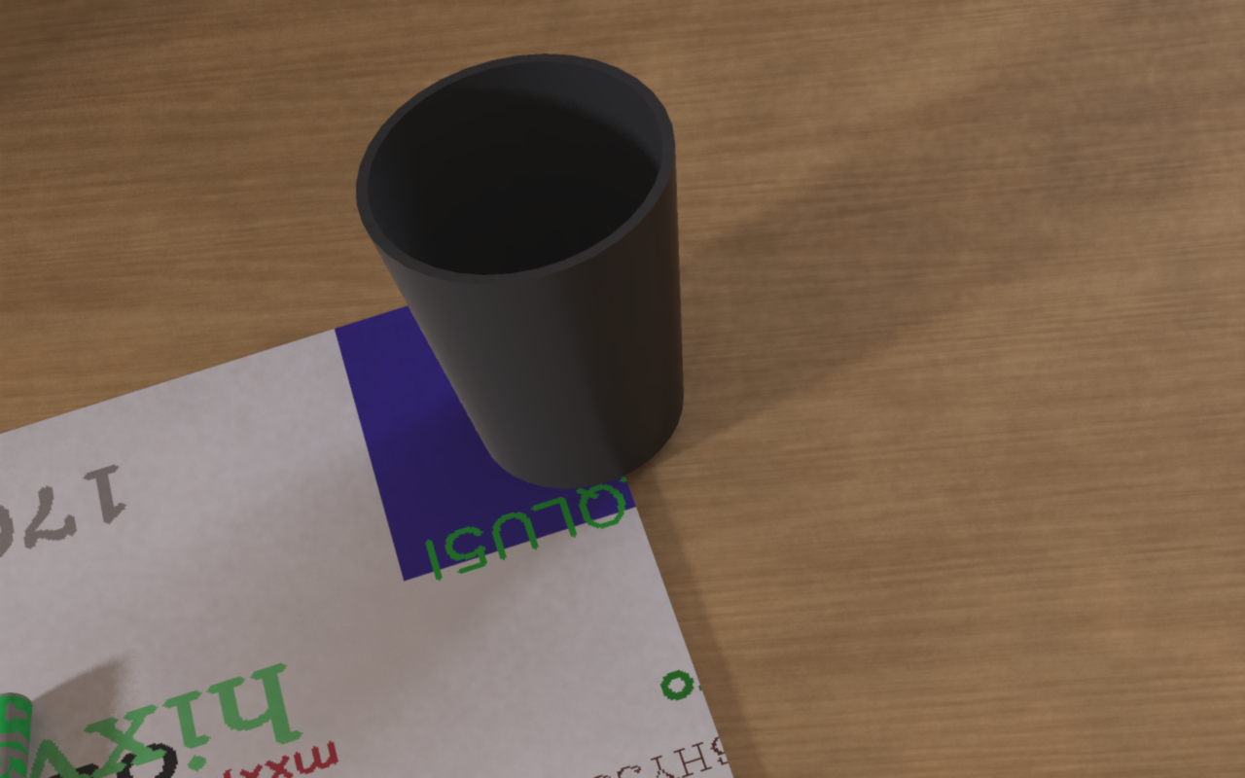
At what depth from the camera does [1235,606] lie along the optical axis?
676mm

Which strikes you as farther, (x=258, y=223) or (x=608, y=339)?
(x=258, y=223)

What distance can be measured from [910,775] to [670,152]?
0.528ft

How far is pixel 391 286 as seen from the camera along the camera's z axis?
0.80 m

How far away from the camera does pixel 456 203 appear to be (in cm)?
72.5

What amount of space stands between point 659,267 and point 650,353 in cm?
2.8

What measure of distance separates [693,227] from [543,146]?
82 mm

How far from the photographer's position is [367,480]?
2.449 feet

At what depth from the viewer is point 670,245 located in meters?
0.69

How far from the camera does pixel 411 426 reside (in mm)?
757

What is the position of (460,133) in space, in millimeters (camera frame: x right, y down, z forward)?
(-42, -66, 715)

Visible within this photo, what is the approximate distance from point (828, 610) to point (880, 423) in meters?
0.06

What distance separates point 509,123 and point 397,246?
47 millimetres

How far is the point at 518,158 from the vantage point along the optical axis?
72.6 centimetres

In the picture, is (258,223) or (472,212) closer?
(472,212)

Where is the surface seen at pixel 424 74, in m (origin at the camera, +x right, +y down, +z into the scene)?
(-0.061, -0.097, 0.855)

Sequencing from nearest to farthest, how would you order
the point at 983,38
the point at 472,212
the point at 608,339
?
the point at 608,339
the point at 472,212
the point at 983,38

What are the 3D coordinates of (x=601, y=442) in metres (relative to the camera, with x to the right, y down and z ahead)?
(-0.005, 0.014, 0.717)

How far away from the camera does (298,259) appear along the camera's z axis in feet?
2.66

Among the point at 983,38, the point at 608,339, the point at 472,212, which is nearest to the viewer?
the point at 608,339

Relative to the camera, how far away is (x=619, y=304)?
677mm

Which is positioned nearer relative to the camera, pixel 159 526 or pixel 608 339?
pixel 608 339

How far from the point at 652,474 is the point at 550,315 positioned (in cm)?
8.2
